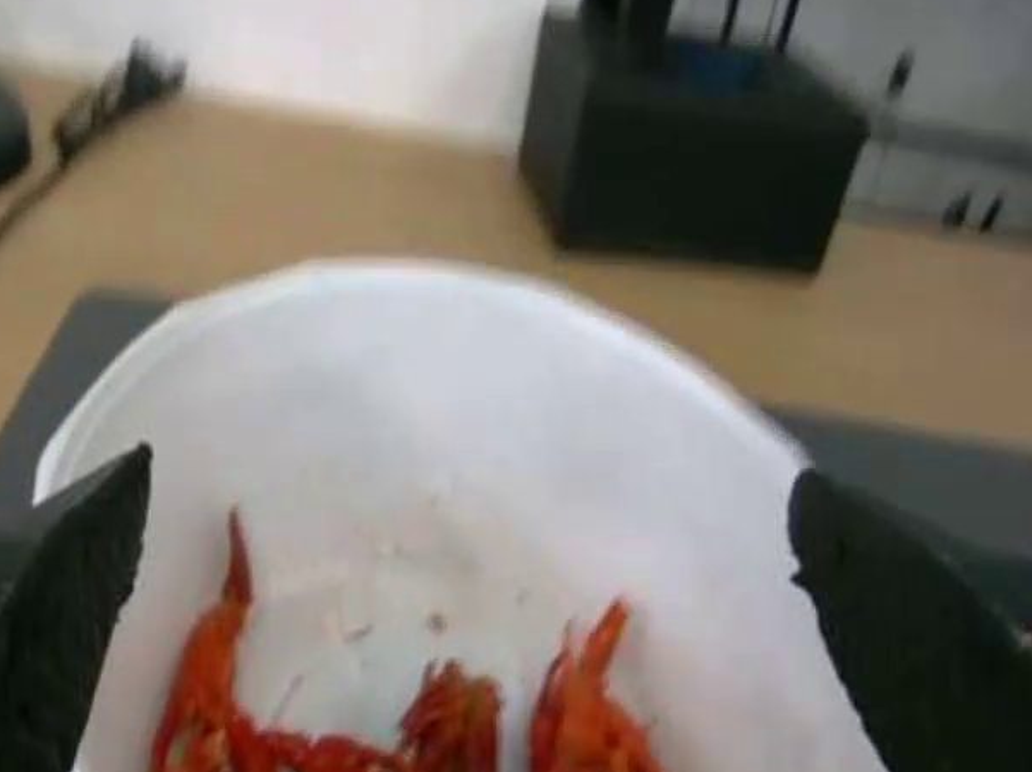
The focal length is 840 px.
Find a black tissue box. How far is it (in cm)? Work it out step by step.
Pixel: (680, 146)
Opposite edges: (526, 123), (848, 176)
Apparent size = √((848 - 526)² + (176 - 123)²) = 326 px
Real size ≈ 22.8 cm
Depth = focal length · real size / apparent size = 840 · 22.8 / 326 = 58.7 cm
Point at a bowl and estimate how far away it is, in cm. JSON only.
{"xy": [464, 455], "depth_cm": 33.4}
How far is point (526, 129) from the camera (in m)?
0.67
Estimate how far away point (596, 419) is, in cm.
31.4
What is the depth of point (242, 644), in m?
0.31
